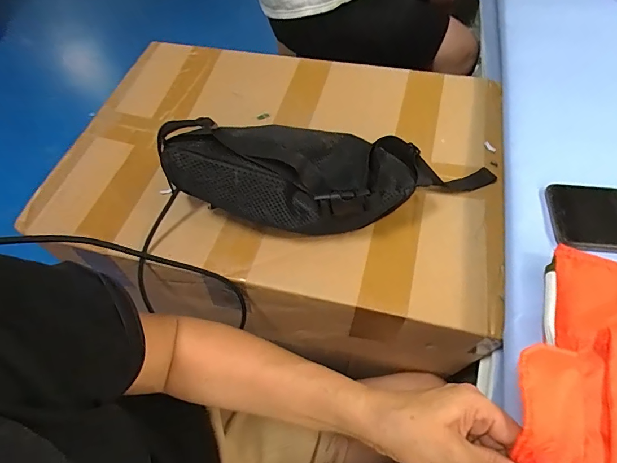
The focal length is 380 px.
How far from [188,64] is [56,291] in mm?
511

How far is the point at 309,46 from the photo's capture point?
1.026 m

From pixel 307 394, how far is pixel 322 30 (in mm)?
925

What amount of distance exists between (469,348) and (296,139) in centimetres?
31.9

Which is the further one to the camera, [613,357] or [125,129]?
[125,129]

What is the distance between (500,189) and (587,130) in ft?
0.438

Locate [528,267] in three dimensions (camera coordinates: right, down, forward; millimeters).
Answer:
(218, 36, 382)

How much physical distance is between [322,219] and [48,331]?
0.275m

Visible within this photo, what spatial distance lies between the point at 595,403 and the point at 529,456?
72mm

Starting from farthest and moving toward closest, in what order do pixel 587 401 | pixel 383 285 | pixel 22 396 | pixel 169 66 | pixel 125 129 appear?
pixel 169 66, pixel 125 129, pixel 383 285, pixel 587 401, pixel 22 396

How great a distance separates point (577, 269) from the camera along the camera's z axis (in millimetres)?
356

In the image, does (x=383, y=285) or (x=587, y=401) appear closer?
(x=587, y=401)

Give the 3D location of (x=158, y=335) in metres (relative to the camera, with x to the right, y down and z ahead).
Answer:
(-0.128, 0.089, 0.330)

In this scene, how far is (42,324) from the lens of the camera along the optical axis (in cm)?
21.7

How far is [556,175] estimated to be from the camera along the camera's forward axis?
44.9 centimetres

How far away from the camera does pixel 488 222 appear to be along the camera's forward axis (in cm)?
46.4

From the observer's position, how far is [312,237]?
1.532 ft

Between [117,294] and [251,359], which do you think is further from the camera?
[251,359]

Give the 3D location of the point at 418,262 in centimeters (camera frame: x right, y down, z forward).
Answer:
(12.5, 3.6, 44.0)

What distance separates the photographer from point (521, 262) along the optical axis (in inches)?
15.26

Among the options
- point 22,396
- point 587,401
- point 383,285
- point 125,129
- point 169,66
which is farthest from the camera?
point 169,66

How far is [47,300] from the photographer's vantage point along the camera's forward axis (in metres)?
0.233

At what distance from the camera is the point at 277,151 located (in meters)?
0.411
